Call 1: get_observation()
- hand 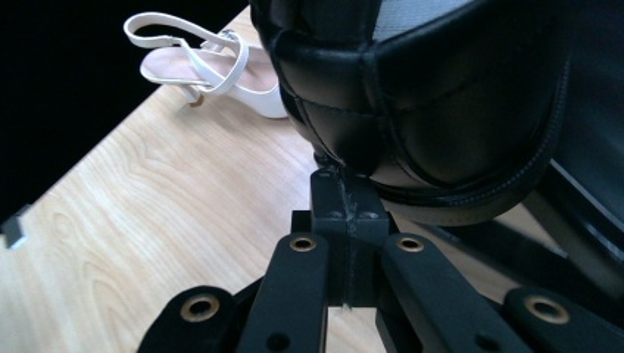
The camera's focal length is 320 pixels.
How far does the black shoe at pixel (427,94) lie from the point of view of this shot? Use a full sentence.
Relative to the camera, the black shoe at pixel (427,94) sits at a depth of 6.7 cm.
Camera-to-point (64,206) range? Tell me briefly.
The image puts point (64,206) at a depth of 37.6 cm.
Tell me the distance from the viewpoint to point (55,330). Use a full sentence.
From the look of it, point (55,330) is 29.4 cm from the camera.
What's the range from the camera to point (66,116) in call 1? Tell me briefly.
The depth of point (66,116) in call 1 is 71.9 cm.
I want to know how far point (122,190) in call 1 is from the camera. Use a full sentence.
Looking through the camera, point (122,190) in call 1 is about 35.8 cm away.
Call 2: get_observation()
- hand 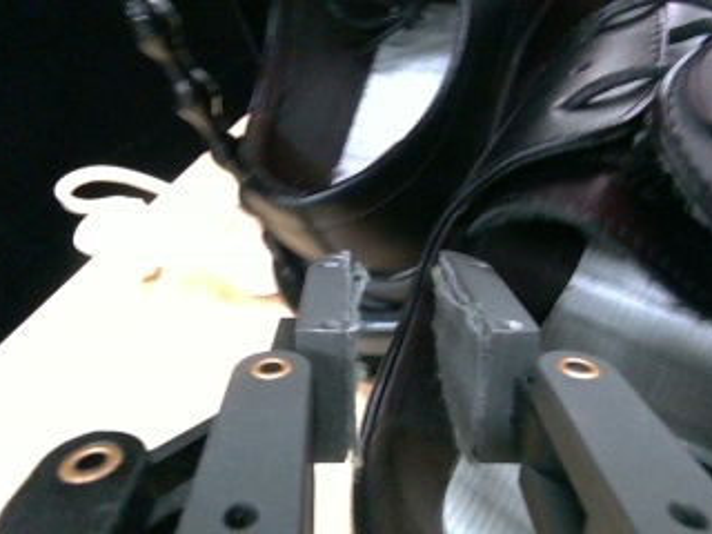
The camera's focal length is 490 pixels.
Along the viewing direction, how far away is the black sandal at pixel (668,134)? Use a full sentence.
In camera coordinates, the black sandal at pixel (668,134) has a depth of 10.2 cm.
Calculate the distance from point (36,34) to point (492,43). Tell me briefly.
Straight-line distance, point (36,34) to point (492,43): 90.7 cm.
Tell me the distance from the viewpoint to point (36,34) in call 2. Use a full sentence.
The z-distance from the camera to point (36,34) in call 2 is 78.4 cm.
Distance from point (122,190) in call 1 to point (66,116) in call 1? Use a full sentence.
The estimated distance from point (122,190) in call 1 to point (66,116) in call 1 is 51.8 cm.
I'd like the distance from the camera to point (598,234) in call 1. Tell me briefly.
Point (598,234) in call 1 is at a depth of 11.3 cm.
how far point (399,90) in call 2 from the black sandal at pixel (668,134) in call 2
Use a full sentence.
Point (399,90) in call 2 and the black sandal at pixel (668,134) in call 2 sit about 12.7 cm from each other.
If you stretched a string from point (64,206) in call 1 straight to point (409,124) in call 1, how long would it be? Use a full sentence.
The direct distance between point (64,206) in call 1 and point (409,124) in call 1 works out to 44.0 cm.
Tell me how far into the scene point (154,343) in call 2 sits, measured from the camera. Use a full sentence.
Looking through the camera, point (154,343) in call 2 is about 38.2 cm away.
